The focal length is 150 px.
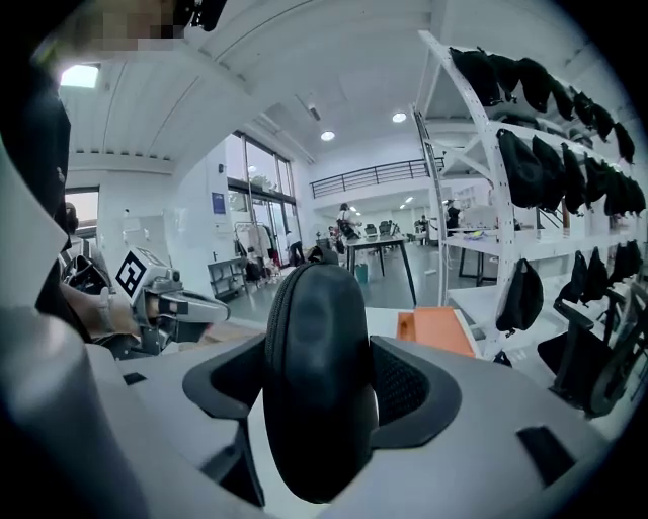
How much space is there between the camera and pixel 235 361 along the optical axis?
0.221ft

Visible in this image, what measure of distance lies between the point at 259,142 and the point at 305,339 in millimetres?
5425

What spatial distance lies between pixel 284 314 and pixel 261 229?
340.9 centimetres

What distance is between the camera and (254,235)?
3.078 meters

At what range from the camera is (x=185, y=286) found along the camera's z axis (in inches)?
58.64

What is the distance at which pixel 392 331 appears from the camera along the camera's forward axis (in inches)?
20.02

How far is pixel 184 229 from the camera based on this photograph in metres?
1.741

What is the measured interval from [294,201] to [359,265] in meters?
3.811

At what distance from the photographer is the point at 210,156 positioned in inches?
84.90

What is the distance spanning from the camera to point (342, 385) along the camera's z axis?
0.081 meters

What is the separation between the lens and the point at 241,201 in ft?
10.643

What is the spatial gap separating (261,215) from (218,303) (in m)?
4.026

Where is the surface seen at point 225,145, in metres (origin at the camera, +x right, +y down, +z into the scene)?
(-2.089, -2.408, 2.504)

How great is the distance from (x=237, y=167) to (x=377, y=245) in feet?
12.412

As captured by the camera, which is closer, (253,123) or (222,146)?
(222,146)

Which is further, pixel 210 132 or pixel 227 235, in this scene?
pixel 227 235

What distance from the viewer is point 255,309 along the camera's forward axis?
1941 mm

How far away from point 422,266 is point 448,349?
291.4 centimetres

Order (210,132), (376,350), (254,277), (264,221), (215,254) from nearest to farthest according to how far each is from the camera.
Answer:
1. (376,350)
2. (210,132)
3. (215,254)
4. (254,277)
5. (264,221)

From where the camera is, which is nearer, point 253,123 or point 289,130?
point 253,123

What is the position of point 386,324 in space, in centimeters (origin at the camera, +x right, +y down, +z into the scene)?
(25.9, 27.4, 56.0)

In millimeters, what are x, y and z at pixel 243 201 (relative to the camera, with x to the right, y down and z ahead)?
(-1899, -1352, 3306)

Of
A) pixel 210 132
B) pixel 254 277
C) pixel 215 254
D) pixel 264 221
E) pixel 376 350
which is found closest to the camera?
pixel 376 350
